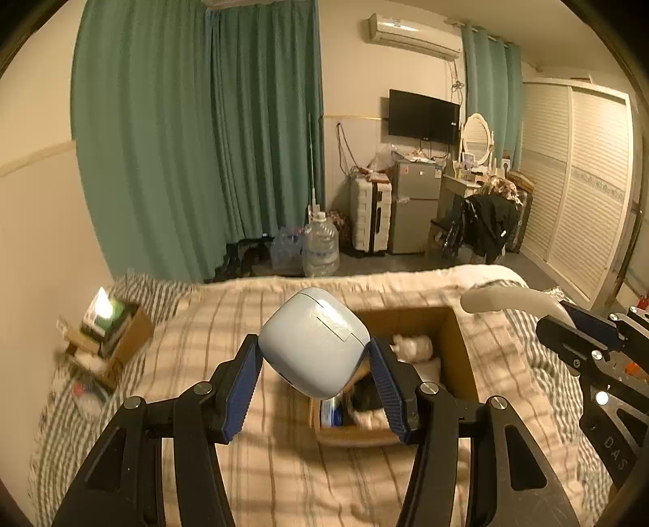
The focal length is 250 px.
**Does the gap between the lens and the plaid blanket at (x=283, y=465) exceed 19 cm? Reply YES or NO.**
YES.

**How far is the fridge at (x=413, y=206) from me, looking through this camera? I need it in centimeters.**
That's 186 cm.

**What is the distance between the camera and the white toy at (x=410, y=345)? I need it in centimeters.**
Roughly 39 cm.

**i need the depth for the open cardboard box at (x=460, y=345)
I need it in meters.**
Around 0.32 m.

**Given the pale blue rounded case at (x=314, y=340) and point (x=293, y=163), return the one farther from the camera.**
Point (x=293, y=163) sits farther back.

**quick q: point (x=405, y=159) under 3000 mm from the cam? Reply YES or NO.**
YES.

